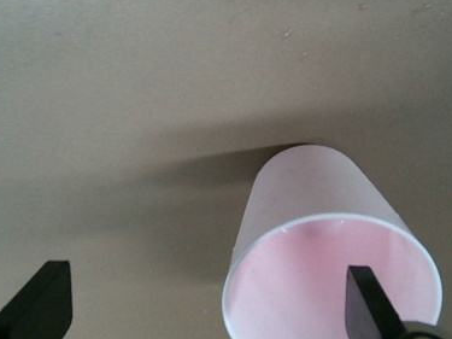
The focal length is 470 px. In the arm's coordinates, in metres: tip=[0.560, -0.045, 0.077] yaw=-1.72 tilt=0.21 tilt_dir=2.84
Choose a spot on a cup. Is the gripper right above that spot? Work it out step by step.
Cup: pixel (316, 217)
Going straight down, the gripper lands at: (223, 186)
Offset right in the image ≈ 0.037 m
Offset up in the image ≈ 0.029 m (measured in the arm's xy plane; from this camera angle, the point appears below the landing spot)
Image right, in the arm's axes = (cos(yaw), sin(yaw)) = (cos(-1.72), sin(-1.72)) = (-0.149, -0.989)
Image up, in the arm's axes = (-sin(yaw), cos(yaw)) = (0.989, -0.149)
Move = offset right · image right + offset up · image up = 0.037 · (-0.149, -0.989) + 0.029 · (0.989, -0.149) = (0.023, -0.041) m
Goal = tip + move = (0.560, -0.045) + (0.023, -0.041) = (0.583, -0.086) m
Length of the move = √(0.023² + (-0.041)²) = 0.047 m
Lined up (within 0.02 m)? 0.047 ≥ 0.02, so no
